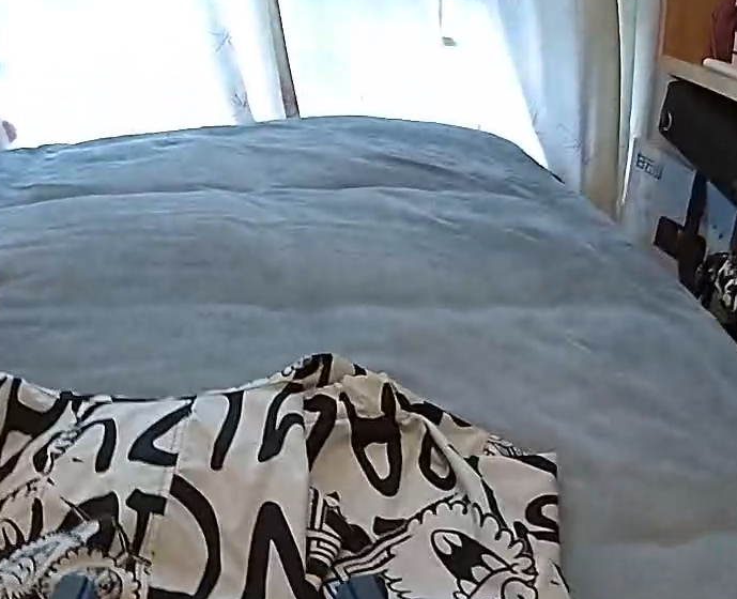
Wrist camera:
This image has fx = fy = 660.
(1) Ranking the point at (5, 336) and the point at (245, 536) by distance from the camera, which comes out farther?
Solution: the point at (5, 336)
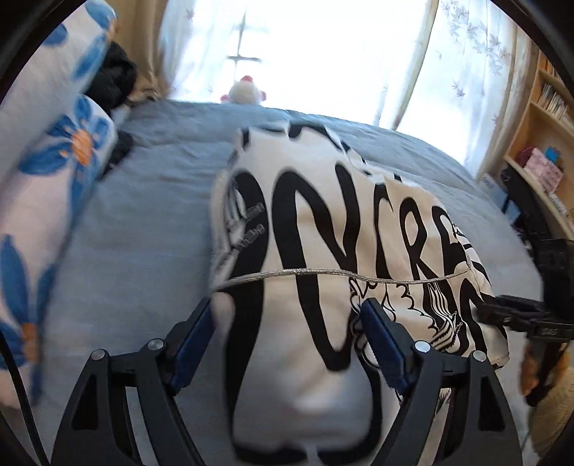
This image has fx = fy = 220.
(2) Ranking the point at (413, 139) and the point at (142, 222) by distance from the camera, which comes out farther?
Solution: the point at (413, 139)
